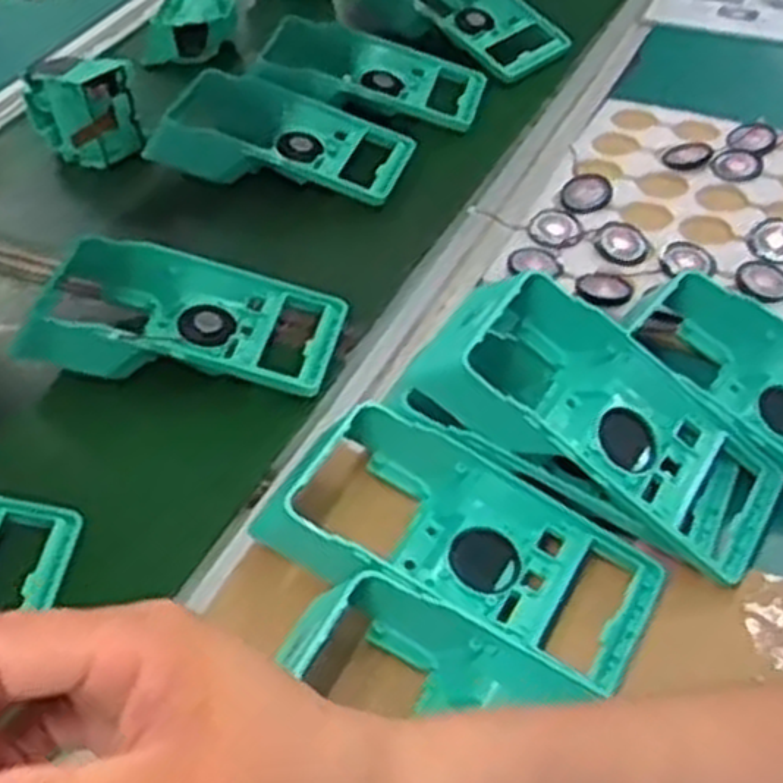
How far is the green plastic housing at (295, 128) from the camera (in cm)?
81.4
